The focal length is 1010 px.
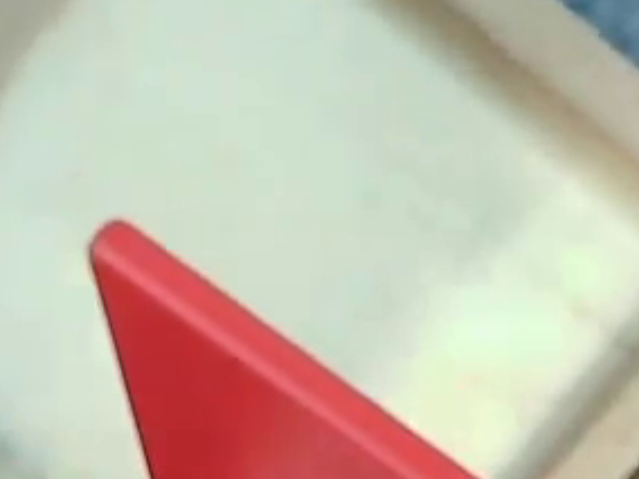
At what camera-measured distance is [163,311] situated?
3.88 inches

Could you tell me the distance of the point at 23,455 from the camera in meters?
0.163

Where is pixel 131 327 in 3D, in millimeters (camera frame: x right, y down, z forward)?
(-19, 9, 101)

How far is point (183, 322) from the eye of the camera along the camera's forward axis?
0.099m

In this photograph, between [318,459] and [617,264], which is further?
[617,264]

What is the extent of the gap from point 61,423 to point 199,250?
0.037m

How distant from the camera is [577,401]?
16.0cm

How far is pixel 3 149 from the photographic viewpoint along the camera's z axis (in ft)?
0.523

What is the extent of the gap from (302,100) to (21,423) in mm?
69

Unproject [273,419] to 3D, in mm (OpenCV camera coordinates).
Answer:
(-5, 18, 101)

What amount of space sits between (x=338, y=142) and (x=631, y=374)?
0.058 meters

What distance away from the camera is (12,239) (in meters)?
0.160

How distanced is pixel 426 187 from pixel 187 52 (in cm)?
4.1

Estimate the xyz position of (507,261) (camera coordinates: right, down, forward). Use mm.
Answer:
(29, 4, 158)

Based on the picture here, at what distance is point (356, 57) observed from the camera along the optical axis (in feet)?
0.508

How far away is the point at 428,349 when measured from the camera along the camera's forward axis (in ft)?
0.524

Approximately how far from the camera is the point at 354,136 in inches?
6.15

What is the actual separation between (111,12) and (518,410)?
0.088m

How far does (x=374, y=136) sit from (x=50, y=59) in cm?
5.1

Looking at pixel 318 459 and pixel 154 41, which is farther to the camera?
pixel 154 41
